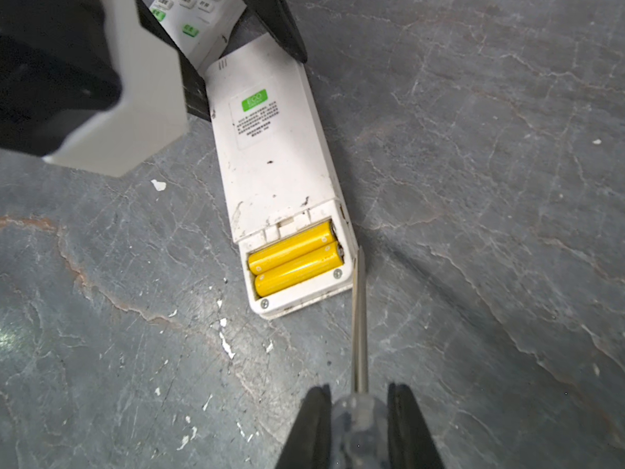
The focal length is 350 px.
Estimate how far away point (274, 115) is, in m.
0.18
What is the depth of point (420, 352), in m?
0.15
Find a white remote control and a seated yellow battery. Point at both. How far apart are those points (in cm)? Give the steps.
White remote control: at (198, 8), depth ≈ 21.2 cm
Seated yellow battery: at (324, 259), depth ≈ 15.2 cm
Difference across the image ≈ 15.5 cm
Depth difference = 21.2 - 15.2 = 6.0 cm
Distance = √(difference across the image² + depth difference²) = √(15.5² + 6.0²) = 16.6 cm
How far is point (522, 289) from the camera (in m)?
0.15
